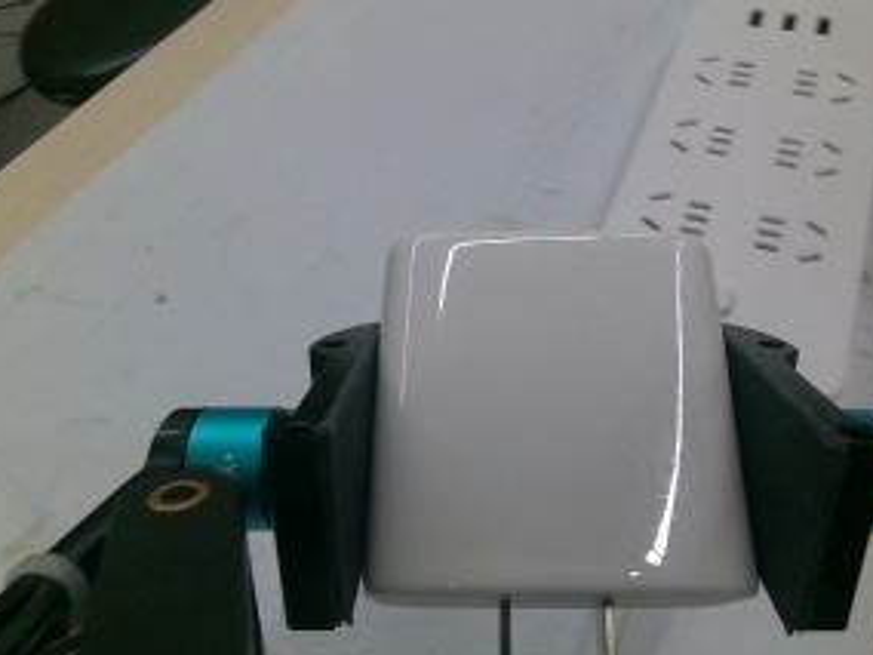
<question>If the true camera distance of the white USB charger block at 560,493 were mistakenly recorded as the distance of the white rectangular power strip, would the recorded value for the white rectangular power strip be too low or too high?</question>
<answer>too low</answer>
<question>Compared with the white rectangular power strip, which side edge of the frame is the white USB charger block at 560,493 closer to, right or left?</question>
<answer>left</answer>
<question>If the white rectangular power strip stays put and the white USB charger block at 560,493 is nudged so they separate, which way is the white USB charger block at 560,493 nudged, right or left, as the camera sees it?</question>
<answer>left</answer>
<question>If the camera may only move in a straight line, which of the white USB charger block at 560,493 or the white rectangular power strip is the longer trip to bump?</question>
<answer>the white rectangular power strip</answer>
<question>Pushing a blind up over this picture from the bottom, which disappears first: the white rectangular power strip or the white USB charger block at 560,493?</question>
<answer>the white USB charger block</answer>
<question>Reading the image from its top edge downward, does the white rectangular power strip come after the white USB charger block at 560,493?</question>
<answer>no</answer>
